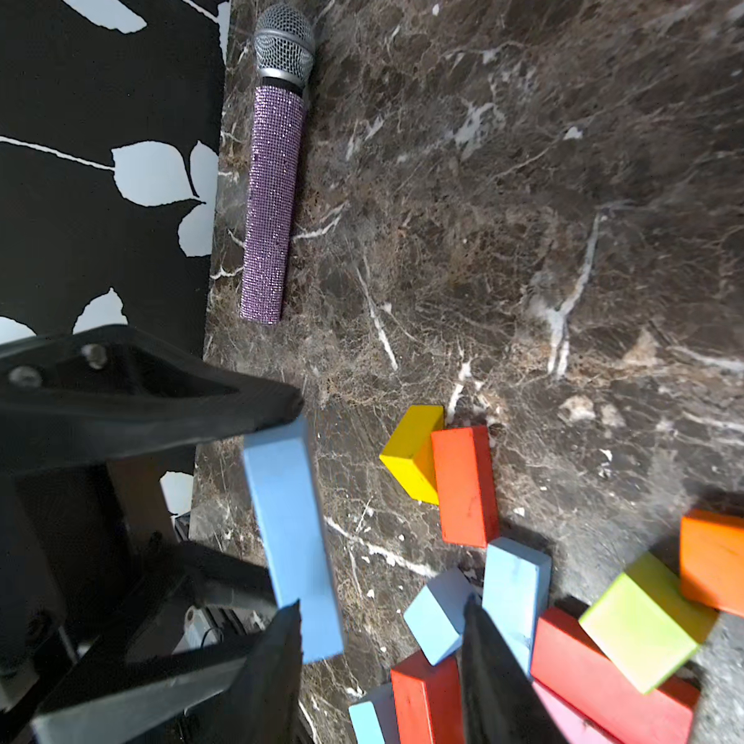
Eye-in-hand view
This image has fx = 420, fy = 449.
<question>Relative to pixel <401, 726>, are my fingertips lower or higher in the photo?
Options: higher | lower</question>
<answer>higher</answer>
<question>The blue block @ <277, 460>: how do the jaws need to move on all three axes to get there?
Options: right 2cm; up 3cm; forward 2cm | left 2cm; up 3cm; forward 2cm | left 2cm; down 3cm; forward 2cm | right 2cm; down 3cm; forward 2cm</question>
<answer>left 2cm; up 3cm; forward 2cm</answer>
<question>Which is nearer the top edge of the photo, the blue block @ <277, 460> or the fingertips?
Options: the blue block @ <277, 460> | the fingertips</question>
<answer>the blue block @ <277, 460></answer>
